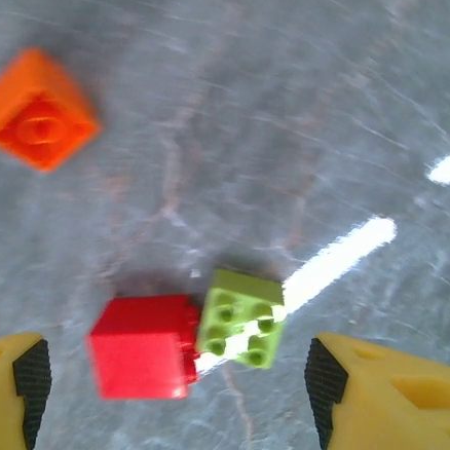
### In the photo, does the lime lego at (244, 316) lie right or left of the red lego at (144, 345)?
right

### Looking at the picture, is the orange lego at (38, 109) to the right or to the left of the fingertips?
left

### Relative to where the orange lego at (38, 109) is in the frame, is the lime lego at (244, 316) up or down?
down

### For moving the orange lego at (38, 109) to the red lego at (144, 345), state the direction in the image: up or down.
down

